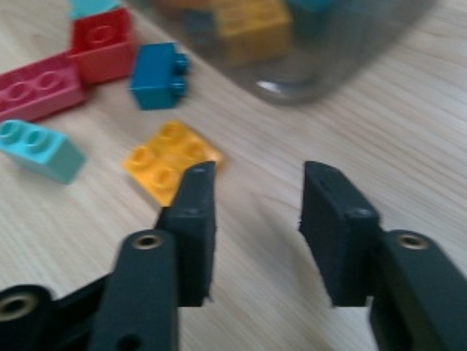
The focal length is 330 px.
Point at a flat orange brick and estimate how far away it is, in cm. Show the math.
Location: (167, 160)
Edges: (143, 187), (202, 138)
Size in pixels = sqrt((202 - 143)^2 + (187 - 138)^2) = 77 px
Real size ≈ 3.3 cm
Distance = focal length * real size / size in pixels = 330 * 3.3 / 77 = 14.1 cm
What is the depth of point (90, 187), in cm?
14.7
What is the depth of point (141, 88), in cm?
15.4
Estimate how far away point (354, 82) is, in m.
0.16
